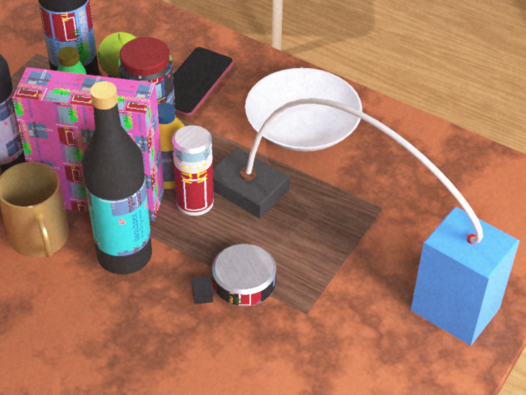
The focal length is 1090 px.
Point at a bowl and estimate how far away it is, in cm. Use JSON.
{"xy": [302, 119], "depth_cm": 167.2}
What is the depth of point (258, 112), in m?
1.660
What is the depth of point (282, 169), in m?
1.607
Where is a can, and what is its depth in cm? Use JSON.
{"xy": [244, 275], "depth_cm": 142.9}
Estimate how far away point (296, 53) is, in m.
3.143
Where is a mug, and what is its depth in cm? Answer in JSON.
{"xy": [38, 220], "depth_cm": 141.9}
